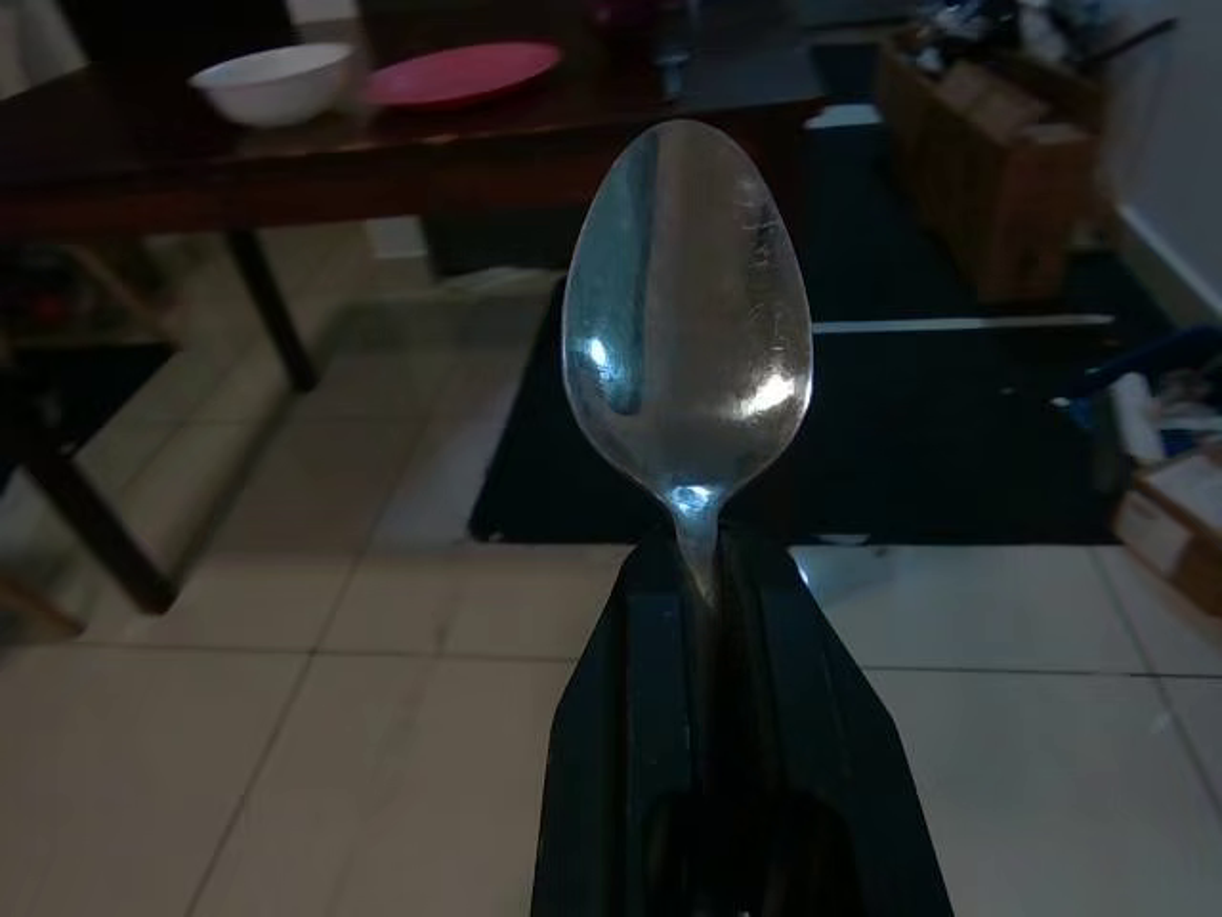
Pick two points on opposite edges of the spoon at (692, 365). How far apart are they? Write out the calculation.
Physical size ≈ 3.7 cm
Edges: (562, 365), (812, 365)
Apparent size = 812 - 562 = 250 px
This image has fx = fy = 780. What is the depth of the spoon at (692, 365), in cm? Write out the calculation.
Distance from the camera = focal length · physical size / apparent size = 780 · 3.7 / 250 = 11.5 cm
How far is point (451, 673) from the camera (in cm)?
101.6
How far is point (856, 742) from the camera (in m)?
0.068
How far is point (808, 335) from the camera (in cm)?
11.5
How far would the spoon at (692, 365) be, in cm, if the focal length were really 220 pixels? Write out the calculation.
Distance from the camera = focal length · physical size / apparent size = 220 · 3.7 / 250 = 3.3 cm
